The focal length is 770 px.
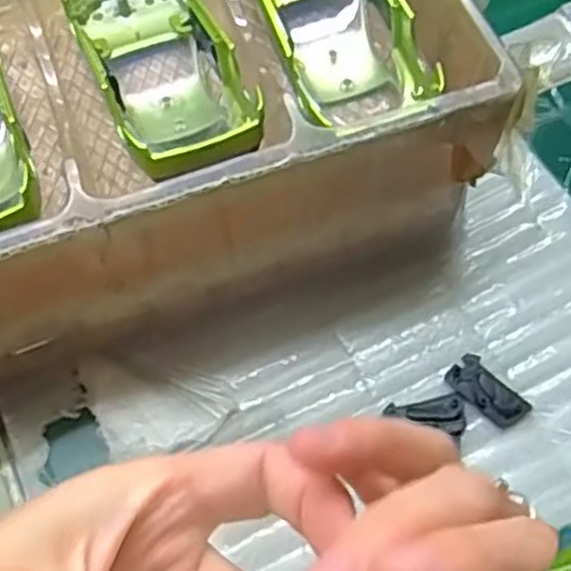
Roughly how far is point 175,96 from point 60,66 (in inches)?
2.26

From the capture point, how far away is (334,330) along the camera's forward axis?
13.31 inches

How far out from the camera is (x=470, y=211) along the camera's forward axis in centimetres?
36.2

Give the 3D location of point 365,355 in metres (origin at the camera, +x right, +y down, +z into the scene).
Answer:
(0.035, 0.030, 0.333)

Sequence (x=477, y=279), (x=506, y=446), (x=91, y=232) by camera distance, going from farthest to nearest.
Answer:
(x=477, y=279) → (x=506, y=446) → (x=91, y=232)

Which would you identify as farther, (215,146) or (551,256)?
(551,256)

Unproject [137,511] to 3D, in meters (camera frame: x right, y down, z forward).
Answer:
(-0.033, 0.050, 0.170)

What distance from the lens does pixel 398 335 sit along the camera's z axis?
33.6 cm

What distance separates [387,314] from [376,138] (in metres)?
0.098

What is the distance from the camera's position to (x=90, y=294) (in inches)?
11.02

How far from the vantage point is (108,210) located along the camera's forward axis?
25.4 centimetres

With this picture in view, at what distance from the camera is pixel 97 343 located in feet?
1.052

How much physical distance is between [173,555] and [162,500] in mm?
12

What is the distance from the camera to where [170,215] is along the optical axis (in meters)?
0.260

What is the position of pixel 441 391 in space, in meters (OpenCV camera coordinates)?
(0.065, 0.044, 0.323)

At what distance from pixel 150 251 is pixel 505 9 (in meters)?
0.286

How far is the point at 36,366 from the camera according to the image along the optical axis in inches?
12.93

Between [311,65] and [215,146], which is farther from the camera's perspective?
[311,65]

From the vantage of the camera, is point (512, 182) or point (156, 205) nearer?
point (156, 205)

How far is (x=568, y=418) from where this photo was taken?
31.8cm

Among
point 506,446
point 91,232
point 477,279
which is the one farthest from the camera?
point 477,279

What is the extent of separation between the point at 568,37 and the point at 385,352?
21.2 centimetres

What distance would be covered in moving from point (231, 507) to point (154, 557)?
2.0 cm
